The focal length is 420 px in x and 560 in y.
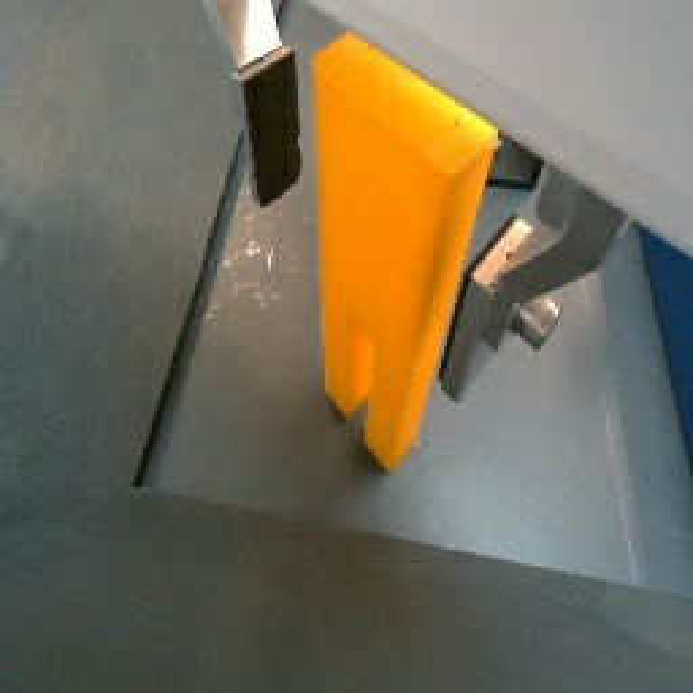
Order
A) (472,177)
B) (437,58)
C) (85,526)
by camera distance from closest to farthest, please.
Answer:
(437,58)
(472,177)
(85,526)

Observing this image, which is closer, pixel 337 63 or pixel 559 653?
pixel 337 63

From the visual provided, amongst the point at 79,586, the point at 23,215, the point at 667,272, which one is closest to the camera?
the point at 79,586

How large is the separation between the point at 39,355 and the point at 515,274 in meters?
0.206

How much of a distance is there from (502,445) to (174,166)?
239 millimetres

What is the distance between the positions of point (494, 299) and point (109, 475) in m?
0.190

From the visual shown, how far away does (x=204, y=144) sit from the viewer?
0.972 feet

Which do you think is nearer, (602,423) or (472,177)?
(472,177)

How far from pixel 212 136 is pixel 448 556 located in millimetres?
258

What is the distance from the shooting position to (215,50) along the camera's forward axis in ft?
1.070

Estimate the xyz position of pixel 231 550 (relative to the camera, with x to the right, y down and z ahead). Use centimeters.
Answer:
(-4.5, 6.5, 17.7)

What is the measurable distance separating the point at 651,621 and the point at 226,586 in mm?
172

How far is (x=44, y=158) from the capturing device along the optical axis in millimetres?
217

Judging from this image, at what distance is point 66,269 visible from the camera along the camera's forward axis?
21.3 centimetres

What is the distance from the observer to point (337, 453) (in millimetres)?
230

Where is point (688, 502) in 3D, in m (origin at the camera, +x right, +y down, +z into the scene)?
(0.181, 0.061, 0.217)

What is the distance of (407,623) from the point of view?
0.497 ft

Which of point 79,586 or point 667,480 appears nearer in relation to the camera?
point 79,586

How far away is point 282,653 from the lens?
131 millimetres

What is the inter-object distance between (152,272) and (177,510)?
10.8 centimetres

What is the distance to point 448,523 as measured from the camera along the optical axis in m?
0.215

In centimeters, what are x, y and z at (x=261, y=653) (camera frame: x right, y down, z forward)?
(-2.4, 7.1, 12.9)

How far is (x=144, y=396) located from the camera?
22.8cm
